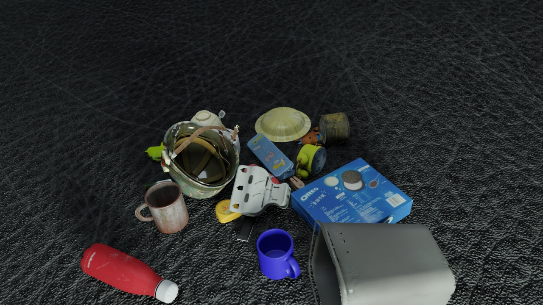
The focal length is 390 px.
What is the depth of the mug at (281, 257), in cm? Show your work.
Edges: (278, 228), (278, 280)
Real span ≈ 11.5 cm
Span in the image = 280 - 228 = 52 px
Depth = focal length · real span / span in the image = 390 · 11.5 / 52 = 86.2 cm
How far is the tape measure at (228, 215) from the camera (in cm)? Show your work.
Edges: (220, 200), (231, 221)
Real span ≈ 6.0 cm
Span in the image = √((231 - 220)² + (221 - 200)²) = 24 px
Depth = focal length · real span / span in the image = 390 · 6.0 / 24 = 97.5 cm
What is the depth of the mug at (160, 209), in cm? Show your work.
Edges: (134, 212), (188, 212)
Real span ≈ 13.4 cm
Span in the image = 188 - 134 = 54 px
Depth = focal length · real span / span in the image = 390 · 13.4 / 54 = 96.8 cm
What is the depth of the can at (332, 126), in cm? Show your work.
Edges: (334, 113), (334, 142)
Real span ≈ 9.1 cm
Span in the image = 142 - 113 = 29 px
Depth = focal length · real span / span in the image = 390 · 9.1 / 29 = 122.4 cm
